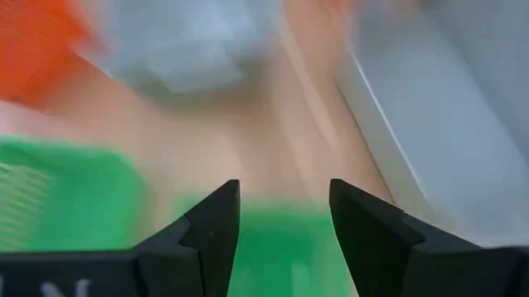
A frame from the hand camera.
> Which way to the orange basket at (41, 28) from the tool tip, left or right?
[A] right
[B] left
B
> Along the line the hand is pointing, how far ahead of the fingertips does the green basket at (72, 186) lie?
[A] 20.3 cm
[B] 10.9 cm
B
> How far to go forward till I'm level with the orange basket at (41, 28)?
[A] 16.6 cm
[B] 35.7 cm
A
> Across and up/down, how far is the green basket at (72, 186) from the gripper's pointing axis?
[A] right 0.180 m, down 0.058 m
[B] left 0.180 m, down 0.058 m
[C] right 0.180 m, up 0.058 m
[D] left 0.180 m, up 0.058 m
B
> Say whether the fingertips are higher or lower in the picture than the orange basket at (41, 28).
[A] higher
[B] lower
B
